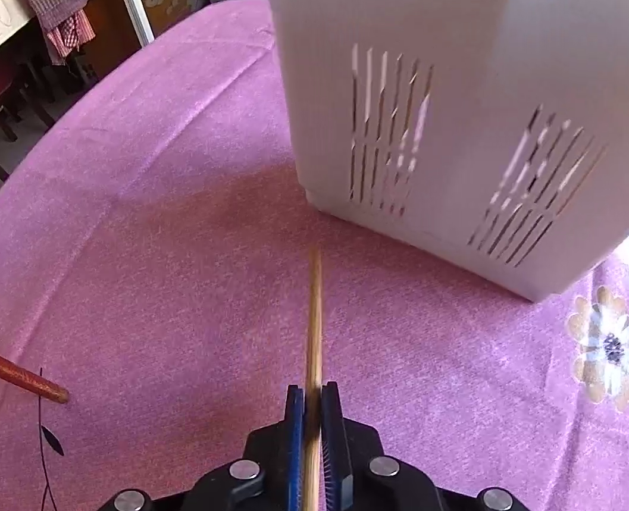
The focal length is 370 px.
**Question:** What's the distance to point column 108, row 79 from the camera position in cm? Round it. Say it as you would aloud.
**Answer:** twenty-nine centimetres

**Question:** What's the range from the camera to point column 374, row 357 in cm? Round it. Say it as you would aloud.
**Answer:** fourteen centimetres

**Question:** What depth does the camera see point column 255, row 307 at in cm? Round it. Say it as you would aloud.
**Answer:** sixteen centimetres

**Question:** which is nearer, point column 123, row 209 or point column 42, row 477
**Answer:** point column 42, row 477

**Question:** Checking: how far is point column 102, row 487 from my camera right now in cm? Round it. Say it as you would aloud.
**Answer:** twelve centimetres

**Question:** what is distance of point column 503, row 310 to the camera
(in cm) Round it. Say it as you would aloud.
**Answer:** fifteen centimetres

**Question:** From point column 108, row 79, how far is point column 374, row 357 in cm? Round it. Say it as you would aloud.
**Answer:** thirty-five centimetres

